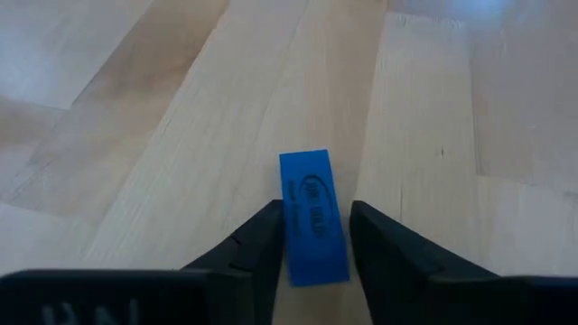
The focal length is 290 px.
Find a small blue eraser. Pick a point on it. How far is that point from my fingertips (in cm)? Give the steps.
Where the fingertips would meet: pixel (318, 216), depth ≈ 11.0 cm
Small blue eraser: pixel (318, 265), depth ≈ 9.7 cm
Forward = object depth − fingertip depth = 9.7 − 11.0 = -1.3 cm
Right of the fingertips ≈ -0.1 cm
Down from the fingertips ≈ 1.4 cm
Distance = √(forward² + right² + down²) = √((-1.3)² + (-0.1)² + 1.4²) = 1.9 cm
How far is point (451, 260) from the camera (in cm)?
6.3
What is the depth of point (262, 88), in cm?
14.2
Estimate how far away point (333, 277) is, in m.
0.096
